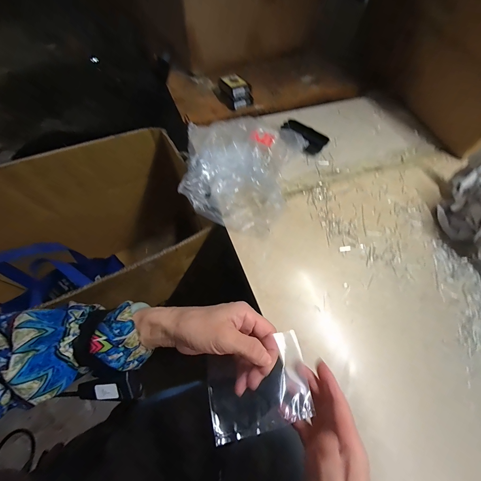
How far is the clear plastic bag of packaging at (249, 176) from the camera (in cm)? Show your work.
Edge pixels: (188, 126), (289, 159)
True size: about 21.3 cm
Apparent size = sqrt((289 - 188)^2 + (159 - 126)^2) = 106 px
Focal length: about 250 px
Distance = focal length * true size / apparent size = 250 * 21.3 / 106 = 50.2 cm
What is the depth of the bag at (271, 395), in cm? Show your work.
Edge pixels: (210, 413), (308, 385)
True size: about 10.3 cm
Apparent size = sqrt((308 - 210)^2 + (413 - 385)^2) = 102 px
Distance = focal length * true size / apparent size = 250 * 10.3 / 102 = 25.2 cm
